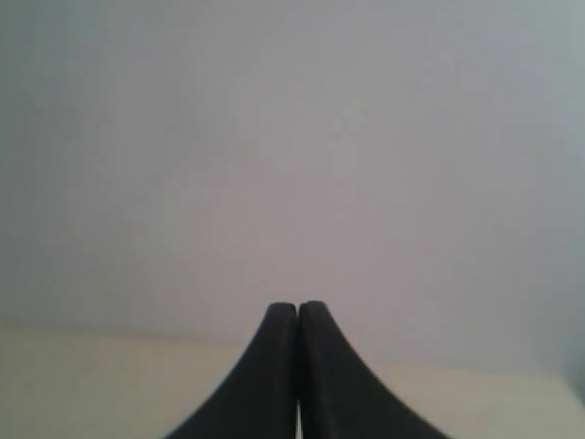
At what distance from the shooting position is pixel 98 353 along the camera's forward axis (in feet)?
2.323

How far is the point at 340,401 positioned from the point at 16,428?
62.6 cm

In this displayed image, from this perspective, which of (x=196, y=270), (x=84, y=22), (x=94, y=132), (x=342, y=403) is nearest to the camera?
(x=342, y=403)

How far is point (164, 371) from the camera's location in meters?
0.691

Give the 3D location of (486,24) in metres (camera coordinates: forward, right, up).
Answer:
(0.547, 0.215, 0.216)

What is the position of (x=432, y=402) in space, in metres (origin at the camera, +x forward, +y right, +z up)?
(0.687, 0.189, -0.247)

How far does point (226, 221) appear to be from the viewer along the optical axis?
668 mm

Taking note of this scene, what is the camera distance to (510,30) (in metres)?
0.549

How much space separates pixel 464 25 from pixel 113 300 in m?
0.596

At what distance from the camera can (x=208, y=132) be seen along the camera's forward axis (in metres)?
0.614

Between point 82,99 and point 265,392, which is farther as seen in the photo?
point 82,99

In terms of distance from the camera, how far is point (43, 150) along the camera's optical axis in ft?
2.095

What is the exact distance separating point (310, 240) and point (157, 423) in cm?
29.1

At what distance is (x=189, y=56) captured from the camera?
57.8cm

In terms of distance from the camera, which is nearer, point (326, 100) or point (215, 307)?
point (326, 100)

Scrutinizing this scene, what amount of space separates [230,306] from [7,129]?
0.377m

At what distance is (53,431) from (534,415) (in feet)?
1.997

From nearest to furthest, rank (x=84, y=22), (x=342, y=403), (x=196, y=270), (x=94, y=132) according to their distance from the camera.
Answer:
(x=342, y=403), (x=84, y=22), (x=94, y=132), (x=196, y=270)

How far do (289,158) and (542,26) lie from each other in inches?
12.59

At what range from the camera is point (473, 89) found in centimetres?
57.6

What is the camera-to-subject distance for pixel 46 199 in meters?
0.668

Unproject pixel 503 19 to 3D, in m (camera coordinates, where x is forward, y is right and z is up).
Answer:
(0.545, 0.233, 0.220)

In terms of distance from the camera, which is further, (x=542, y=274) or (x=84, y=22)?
(x=542, y=274)
